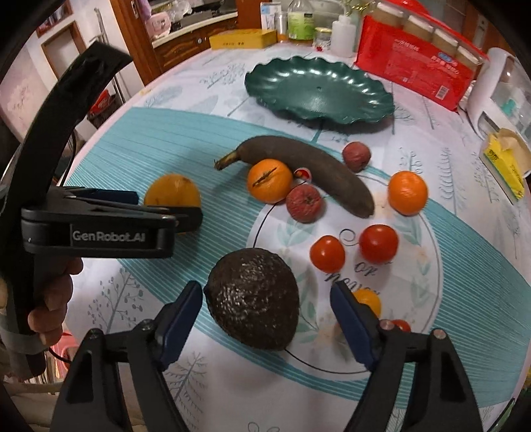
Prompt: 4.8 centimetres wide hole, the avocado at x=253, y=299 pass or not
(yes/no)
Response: no

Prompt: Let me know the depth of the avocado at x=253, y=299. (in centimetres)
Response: 10.7

